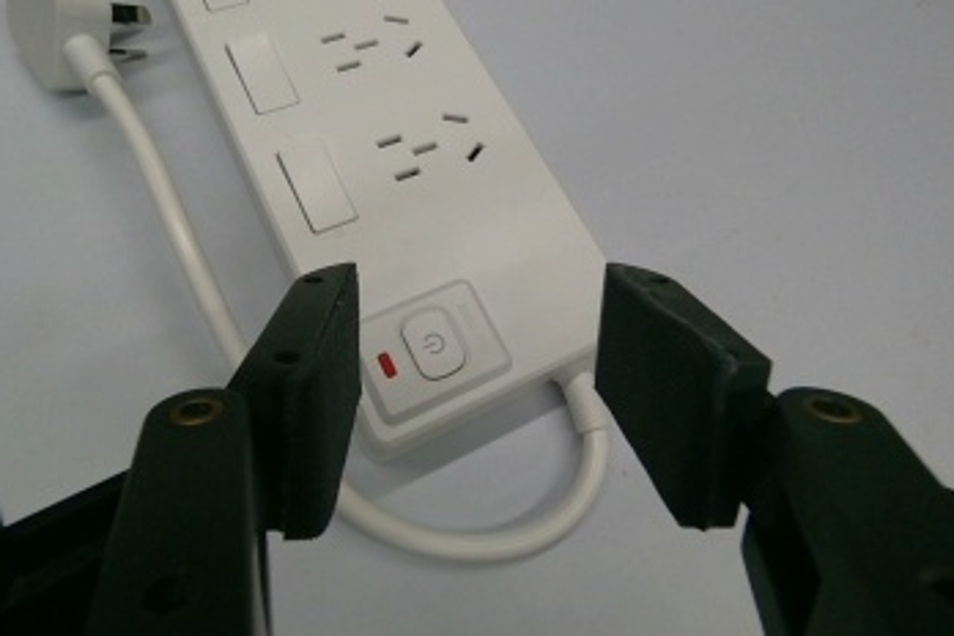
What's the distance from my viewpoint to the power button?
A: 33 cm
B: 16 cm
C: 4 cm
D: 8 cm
B
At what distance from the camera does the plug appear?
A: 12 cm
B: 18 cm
B
